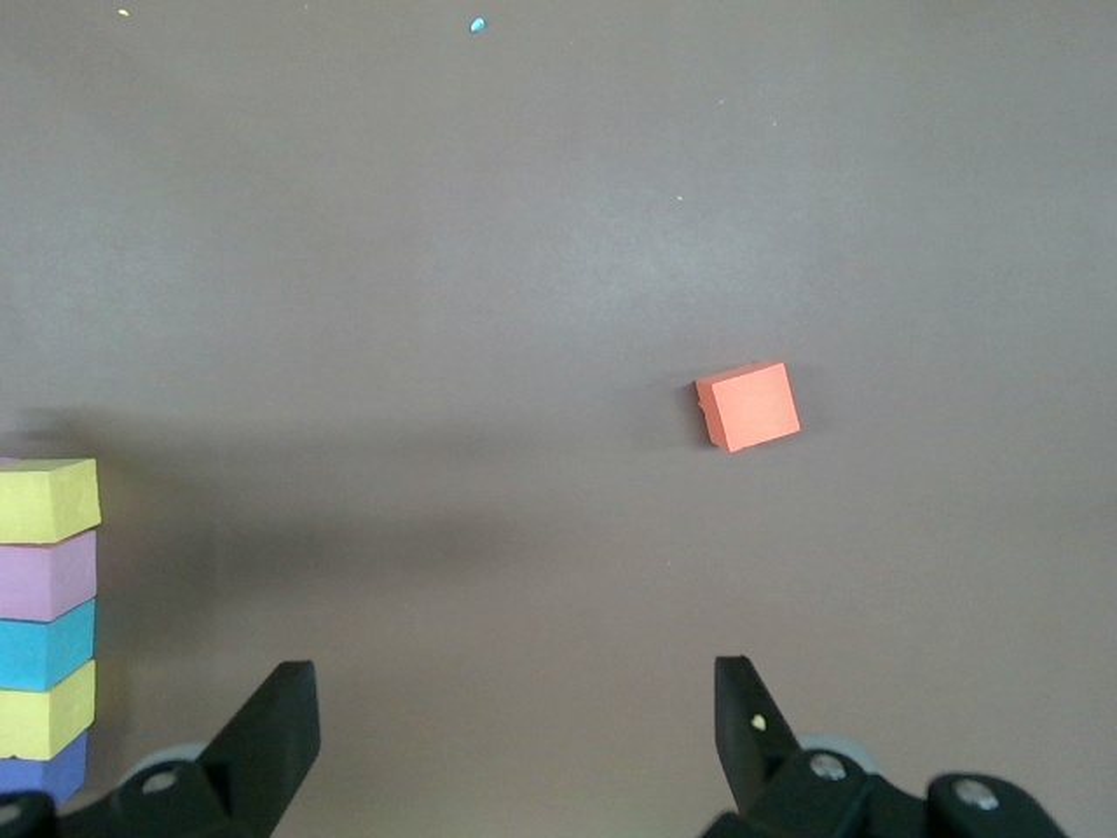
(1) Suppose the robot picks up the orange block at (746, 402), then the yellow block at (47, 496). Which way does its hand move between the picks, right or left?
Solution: Left
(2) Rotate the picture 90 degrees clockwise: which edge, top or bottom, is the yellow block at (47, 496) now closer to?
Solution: Top
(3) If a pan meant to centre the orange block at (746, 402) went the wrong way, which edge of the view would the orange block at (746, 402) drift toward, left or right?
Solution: Right
